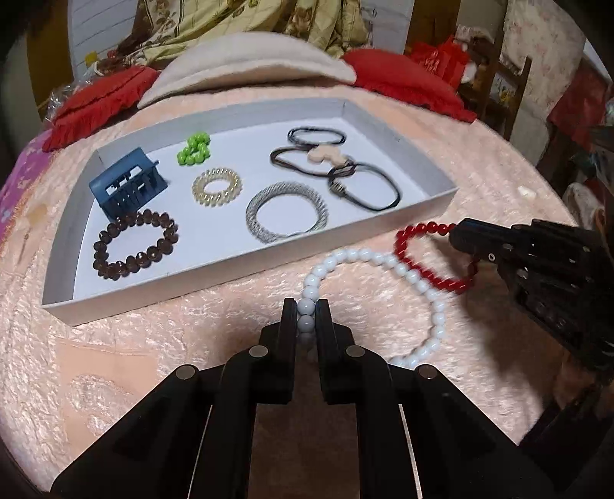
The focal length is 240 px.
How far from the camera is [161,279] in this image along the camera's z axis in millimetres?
105

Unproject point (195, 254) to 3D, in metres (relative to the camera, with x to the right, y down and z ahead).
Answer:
(-0.072, 0.002, 0.146)

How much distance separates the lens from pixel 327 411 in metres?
0.098

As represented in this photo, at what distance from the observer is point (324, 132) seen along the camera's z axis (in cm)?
26.0

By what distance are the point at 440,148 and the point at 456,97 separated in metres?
0.324

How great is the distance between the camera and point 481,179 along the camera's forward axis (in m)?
0.249

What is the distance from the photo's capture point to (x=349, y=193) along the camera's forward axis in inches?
7.62

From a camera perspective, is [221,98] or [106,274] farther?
[221,98]

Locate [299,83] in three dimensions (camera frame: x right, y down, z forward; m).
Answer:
(-0.010, -0.347, 0.398)

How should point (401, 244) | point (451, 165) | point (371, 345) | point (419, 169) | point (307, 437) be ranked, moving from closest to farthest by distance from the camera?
point (307, 437)
point (371, 345)
point (401, 244)
point (419, 169)
point (451, 165)

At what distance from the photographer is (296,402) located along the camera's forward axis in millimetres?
100

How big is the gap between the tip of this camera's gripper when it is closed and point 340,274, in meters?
0.035

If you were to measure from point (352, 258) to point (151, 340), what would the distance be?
0.137 meters

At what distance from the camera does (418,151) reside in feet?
0.673

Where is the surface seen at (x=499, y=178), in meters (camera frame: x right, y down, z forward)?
(0.313, -0.117, 0.268)

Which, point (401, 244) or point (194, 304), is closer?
point (194, 304)

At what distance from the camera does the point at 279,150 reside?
0.219 meters

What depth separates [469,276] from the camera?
150 mm

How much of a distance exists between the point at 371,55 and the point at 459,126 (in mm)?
294

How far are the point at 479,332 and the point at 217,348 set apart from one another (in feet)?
0.561

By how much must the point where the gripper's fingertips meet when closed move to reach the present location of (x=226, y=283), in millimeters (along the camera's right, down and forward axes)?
(-46, -15, 6)

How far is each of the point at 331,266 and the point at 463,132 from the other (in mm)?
469

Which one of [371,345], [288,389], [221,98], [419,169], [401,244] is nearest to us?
[288,389]

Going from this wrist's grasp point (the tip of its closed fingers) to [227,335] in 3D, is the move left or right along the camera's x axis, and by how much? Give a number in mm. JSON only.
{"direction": "left", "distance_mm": 42}

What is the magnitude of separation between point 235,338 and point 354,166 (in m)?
0.180

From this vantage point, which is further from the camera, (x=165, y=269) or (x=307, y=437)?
(x=165, y=269)

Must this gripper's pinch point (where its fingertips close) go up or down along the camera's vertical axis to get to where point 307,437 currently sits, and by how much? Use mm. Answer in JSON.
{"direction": "down", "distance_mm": 56}
